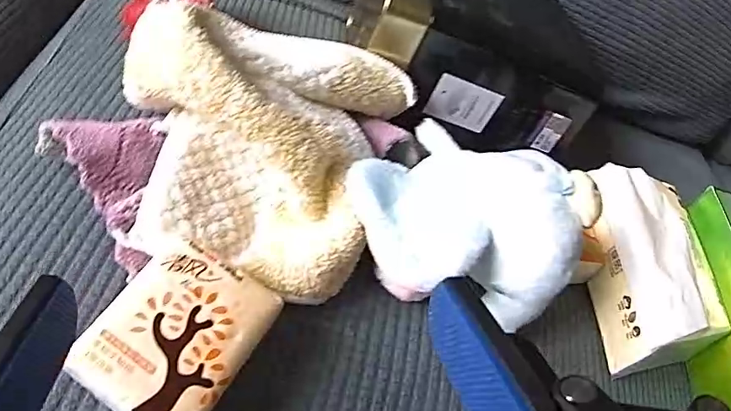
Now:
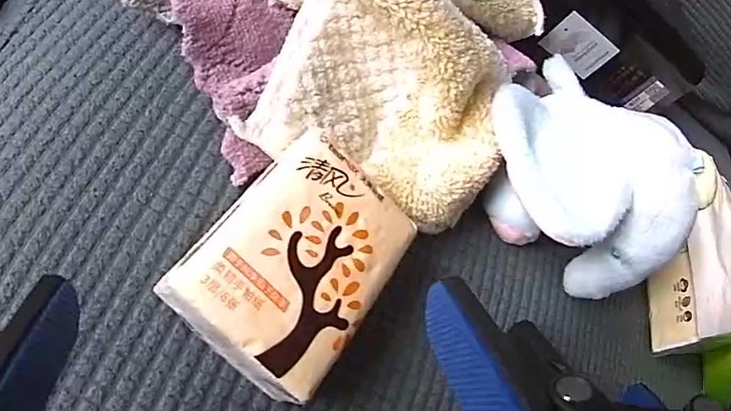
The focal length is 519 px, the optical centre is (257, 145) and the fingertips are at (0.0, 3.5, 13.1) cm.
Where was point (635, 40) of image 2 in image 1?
[539, 80]
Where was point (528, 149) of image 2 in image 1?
[382, 214]
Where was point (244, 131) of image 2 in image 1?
[127, 241]
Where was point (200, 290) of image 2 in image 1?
[84, 362]
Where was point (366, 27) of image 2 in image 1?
[228, 139]
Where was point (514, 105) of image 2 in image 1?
[365, 177]
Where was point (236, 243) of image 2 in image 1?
[110, 325]
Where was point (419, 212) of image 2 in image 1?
[291, 286]
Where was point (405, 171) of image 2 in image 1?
[276, 254]
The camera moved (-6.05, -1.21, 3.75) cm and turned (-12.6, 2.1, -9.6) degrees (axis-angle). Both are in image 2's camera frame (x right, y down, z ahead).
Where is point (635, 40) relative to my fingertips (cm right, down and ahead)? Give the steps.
In image 1: (539, 80)
Lens distortion: too large to triangulate
Estimated depth ≈ 22.6 cm
Right of the camera ≈ 20.9 cm
Down from the camera ≈ -5.8 cm
From the fingertips = (right, down, depth) - fingertips = (20.9, -5.8, 22.6) - (0.0, 3.5, 13.1) = (20.9, -9.3, 9.5) cm
Between the fingers? no
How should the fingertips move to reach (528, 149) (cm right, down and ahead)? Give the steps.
In image 1: (382, 214)
Lens distortion: too large to triangulate
Estimated depth ≈ 17.9 cm
Right of the camera ≈ 10.3 cm
Down from the camera ≈ 0.2 cm
From the fingertips = (right, down, depth) - fingertips = (10.3, 0.2, 17.9) - (0.0, 3.5, 13.1) = (10.3, -3.3, 4.8) cm
Between the fingers? no
